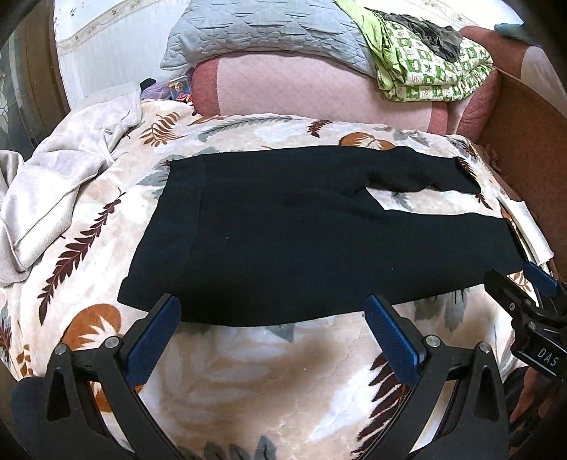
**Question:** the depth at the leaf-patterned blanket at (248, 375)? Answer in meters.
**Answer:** That's 0.140 m.

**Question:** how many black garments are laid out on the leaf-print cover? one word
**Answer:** One

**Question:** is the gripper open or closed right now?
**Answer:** Open, nothing between the fingers

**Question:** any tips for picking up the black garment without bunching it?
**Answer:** Pinch it gently at an edge or corner and lift slowly so the soft fabric doesn't bunch up.

